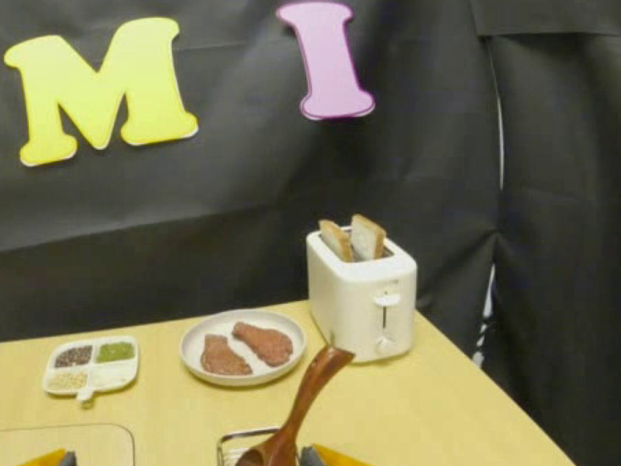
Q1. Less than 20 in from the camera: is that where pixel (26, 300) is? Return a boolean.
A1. False

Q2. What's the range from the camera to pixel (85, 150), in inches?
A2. 28.9

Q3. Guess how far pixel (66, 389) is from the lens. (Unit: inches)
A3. 20.8

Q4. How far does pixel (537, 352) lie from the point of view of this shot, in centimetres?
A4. 94.7

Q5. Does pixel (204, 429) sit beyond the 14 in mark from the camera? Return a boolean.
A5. True

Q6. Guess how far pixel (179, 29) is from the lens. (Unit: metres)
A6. 0.762

